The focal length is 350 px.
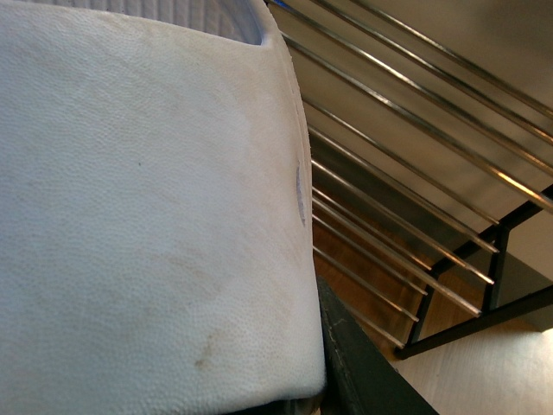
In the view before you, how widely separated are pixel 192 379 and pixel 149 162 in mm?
36

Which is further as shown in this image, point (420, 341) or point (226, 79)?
point (420, 341)

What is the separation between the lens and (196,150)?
2.47 inches

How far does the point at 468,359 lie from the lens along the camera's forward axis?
0.62 metres

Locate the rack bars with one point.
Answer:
(411,230)

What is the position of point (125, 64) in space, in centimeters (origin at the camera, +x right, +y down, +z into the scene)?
(-2.7, -2.6, 6.1)

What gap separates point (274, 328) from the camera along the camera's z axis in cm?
6.3

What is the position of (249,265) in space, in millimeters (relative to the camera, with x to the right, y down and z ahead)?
(-5, 10, 63)

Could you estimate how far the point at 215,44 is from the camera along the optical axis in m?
0.07

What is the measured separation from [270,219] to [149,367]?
1.30 inches

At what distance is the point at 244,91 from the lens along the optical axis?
0.240 feet

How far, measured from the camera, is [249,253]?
0.208 feet

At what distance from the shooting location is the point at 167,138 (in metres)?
0.06

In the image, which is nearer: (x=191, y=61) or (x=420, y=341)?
(x=191, y=61)

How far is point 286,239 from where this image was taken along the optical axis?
7.1cm

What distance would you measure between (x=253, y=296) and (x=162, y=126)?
3.5 centimetres

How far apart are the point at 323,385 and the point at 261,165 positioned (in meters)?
0.05
